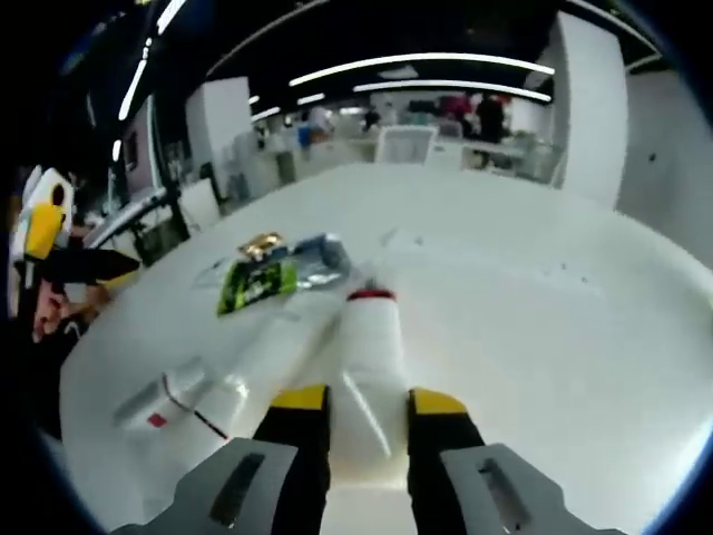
### How much distance lies between pixel x=554, y=279 and the smooth white tube at x=368, y=362, point to point?
[a] 35 centimeters [b] 51 centimeters [c] 25 centimeters [d] 73 centimeters
c

### Distance to the white table at x=535, y=334 exceeds distance to pixel x=521, y=451 by how much?
[a] 7 centimeters [b] 5 centimeters
a

### How much greater is the camera distance to pixel x=211, y=118 than to the glossy green pouch at x=259, y=281?
[a] 329 centimeters [b] 209 centimeters
b

### Estimate how far from the lens the smooth white tube at x=368, y=362 is.
[a] 5 centimeters [b] 12 centimeters [c] 1 centimeter [d] 2 centimeters
b

### Based on this photo, what's the distance between the white table at x=535, y=334 and the glossy green pouch at x=259, y=281?
[a] 29 centimeters [b] 63 centimeters
a

### Pixel x=487, y=193 or pixel x=490, y=309, farther from camera?
[a] pixel x=487, y=193 [b] pixel x=490, y=309
a

